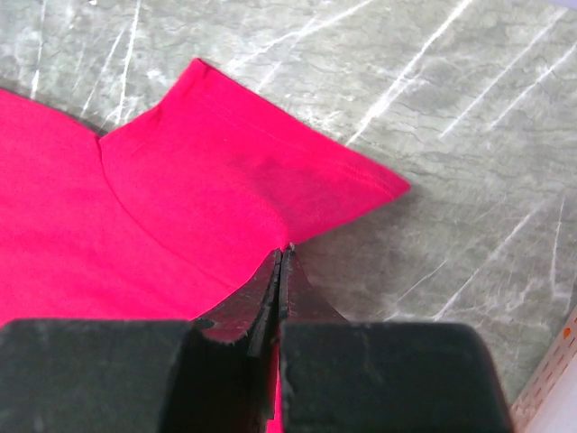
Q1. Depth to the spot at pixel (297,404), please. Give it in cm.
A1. The spot at pixel (297,404) sits about 2.9 centimeters away.

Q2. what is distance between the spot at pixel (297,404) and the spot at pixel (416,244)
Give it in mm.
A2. Around 212 millimeters, point to point.

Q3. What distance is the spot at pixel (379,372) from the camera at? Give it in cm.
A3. Around 3.1 centimeters.

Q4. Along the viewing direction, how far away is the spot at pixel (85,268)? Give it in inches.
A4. Looks like 12.0 inches.

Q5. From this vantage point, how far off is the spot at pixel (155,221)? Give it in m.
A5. It's 0.280 meters away.

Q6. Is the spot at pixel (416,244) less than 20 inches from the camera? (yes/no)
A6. Yes.

